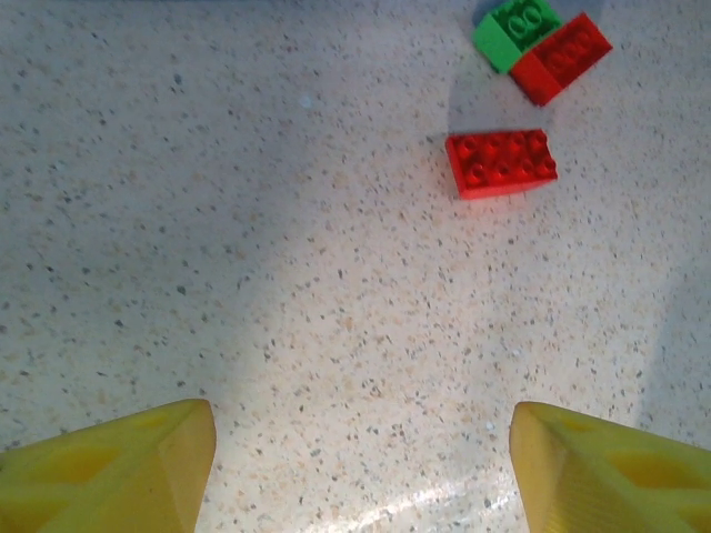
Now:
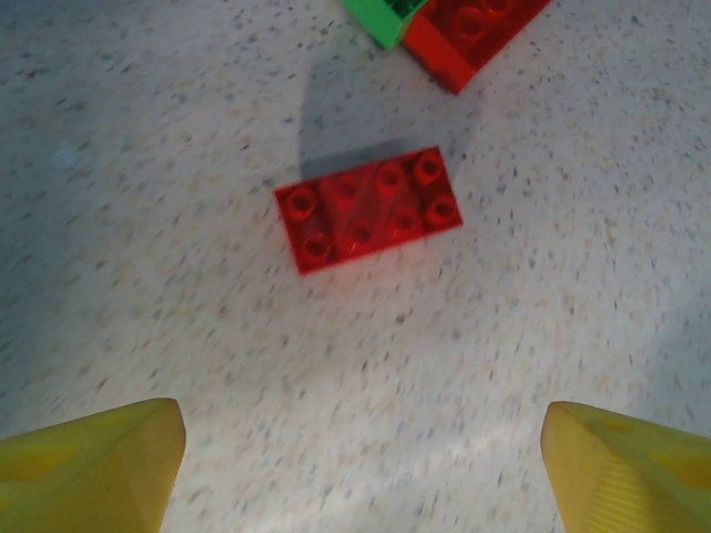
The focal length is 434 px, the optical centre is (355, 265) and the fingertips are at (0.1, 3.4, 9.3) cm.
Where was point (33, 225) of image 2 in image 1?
[284, 140]
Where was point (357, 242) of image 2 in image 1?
[500, 175]
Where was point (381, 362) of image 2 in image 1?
[500, 268]
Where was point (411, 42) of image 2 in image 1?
[517, 70]
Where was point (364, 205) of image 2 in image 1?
[504, 154]
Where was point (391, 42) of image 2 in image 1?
[506, 68]
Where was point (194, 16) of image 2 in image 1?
[387, 34]
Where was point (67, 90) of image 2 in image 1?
[309, 62]
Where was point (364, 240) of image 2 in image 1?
[505, 174]
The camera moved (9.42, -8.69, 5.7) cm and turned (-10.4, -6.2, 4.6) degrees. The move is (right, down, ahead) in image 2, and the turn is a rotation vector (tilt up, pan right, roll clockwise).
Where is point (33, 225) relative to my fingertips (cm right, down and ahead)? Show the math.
In image 1: (284, 140)
Lens distortion: small
With the camera's turn undone = (284, 140) rotated by (10.4, 6.2, -4.6) degrees = (315, 56)
Disparity in x = 315 - 33 = 282 px
Pixels from centre = 315 - 355 = -40 px
Depth = (focal length × move right - pixels from centre × move ahead) / disparity = (434 × 9.42 - (-40) × 5.7) / 282 = (4088.28 - (-228)) / 282 = 4316.28 / 282 = 15.3 cm
Right of the camera = (x - centre x) × depth / focal length = (33 - 355) × 15.3 / 434 = -11.4 cm
Down from the camera = (y - centre y) × depth / focal length = (225 - 265) × 15.3 / 434 = -1.4 cm
Offset = (right, down, depth) - fingertips = (-11.4, -1.4, 15.3) - (0.1, 3.4, 9.3) = (-11.5, -4.8, 6.0) cm
Is that point where the fingertips would close? no
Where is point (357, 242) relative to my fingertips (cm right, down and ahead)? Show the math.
In image 1: (500, 175)
Lens distortion: small
With the camera's turn undone = (500, 175) rotated by (10.4, 6.2, -4.6) degrees = (553, 68)
Disparity in x = 553 - 357 = 196 px
Pixels from centre = 553 - 355 = 198 px
Depth = (focal length × move right - pixels from centre × move ahead) / disparity = (434 × 9.42 - 198 × 5.7) / 196 = (4088.28 - 1128.6) / 196 = 2959.68 / 196 = 15.1 cm
Right of the camera = (x - centre x) × depth / focal length = (357 - 355) × 15.1 / 434 = 0.1 cm
Down from the camera = (y - centre y) × depth / focal length = (242 - 265) × 15.1 / 434 = -0.8 cm
Offset = (right, down, depth) - fingertips = (0.1, -0.8, 15.1) - (0.1, 3.4, 9.3) = (0.0, -4.2, 5.8) cm
Is that point where the fingertips would close? no
